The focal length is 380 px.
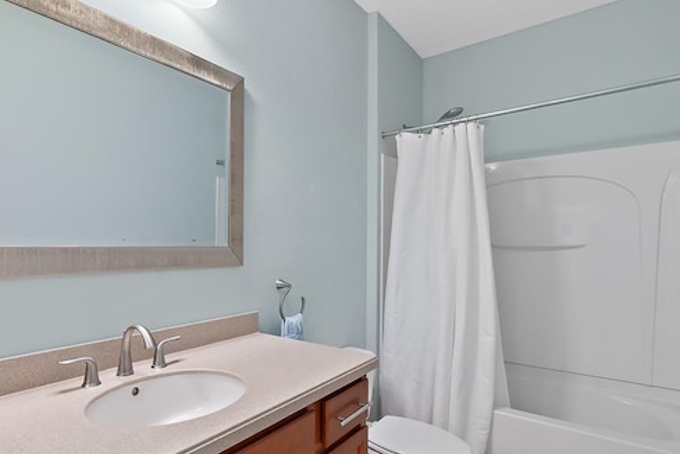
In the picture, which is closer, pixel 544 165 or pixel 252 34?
pixel 252 34

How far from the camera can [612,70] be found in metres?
2.56

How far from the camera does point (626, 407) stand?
2208 millimetres

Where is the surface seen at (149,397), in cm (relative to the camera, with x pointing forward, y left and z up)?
(96, 52, -46)

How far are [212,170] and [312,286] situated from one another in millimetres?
754

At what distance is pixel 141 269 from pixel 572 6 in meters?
2.86

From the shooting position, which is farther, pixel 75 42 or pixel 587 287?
pixel 587 287

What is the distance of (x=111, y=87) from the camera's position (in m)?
1.08

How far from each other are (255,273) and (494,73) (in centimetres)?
231

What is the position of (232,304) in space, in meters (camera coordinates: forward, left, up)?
(1.41, 0.42, -0.30)

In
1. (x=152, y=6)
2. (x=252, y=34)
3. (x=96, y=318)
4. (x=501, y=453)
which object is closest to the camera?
(x=96, y=318)

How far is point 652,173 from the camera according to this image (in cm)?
235

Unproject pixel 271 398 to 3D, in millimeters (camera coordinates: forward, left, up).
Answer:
(850, 162, -401)

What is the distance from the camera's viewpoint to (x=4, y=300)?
0.81 metres

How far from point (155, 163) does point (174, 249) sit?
287mm

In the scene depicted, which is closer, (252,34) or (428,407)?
(252,34)

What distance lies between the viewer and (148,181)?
3.82ft

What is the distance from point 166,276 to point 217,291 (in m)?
0.22

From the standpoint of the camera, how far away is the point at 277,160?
166 centimetres

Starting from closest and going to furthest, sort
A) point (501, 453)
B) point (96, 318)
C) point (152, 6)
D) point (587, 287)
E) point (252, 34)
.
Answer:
point (96, 318) < point (152, 6) < point (252, 34) < point (501, 453) < point (587, 287)

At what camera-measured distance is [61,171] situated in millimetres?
946

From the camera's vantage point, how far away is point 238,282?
4.74 feet

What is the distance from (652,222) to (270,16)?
2.32m
